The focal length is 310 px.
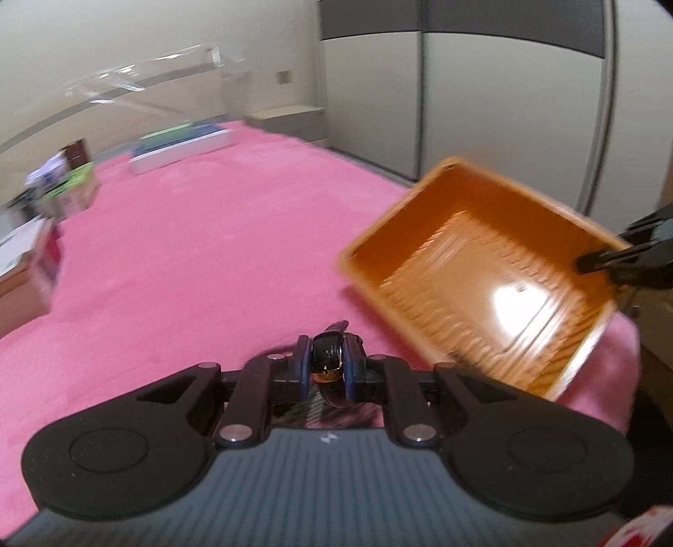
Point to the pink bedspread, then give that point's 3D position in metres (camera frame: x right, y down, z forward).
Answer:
(189, 269), at (-0.203, 0.007, 0.428)

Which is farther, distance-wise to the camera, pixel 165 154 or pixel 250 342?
pixel 165 154

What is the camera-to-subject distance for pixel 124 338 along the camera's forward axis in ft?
1.05

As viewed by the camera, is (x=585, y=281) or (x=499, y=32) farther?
(x=499, y=32)

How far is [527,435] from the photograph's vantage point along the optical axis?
0.166ft

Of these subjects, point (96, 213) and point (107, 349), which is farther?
point (96, 213)

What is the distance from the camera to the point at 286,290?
38.5 centimetres

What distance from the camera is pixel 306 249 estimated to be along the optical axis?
45.2cm

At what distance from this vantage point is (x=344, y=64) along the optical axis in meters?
1.65

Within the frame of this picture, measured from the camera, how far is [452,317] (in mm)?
319

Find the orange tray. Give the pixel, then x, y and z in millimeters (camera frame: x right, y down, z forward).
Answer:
(424, 219), at (121, -58, 381)

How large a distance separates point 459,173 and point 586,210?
96.5cm

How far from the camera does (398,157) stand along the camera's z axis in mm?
1654

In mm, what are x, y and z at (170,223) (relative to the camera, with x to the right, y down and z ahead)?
(-306, -81, 549)

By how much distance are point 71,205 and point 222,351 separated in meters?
0.72

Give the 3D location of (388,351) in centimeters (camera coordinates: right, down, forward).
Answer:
(6.0, 8.6, 30.1)

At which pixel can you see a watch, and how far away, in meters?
(327,352), 0.118 meters

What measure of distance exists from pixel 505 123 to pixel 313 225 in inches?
41.49

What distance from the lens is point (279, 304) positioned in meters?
0.36

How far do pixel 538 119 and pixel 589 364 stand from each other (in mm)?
1068
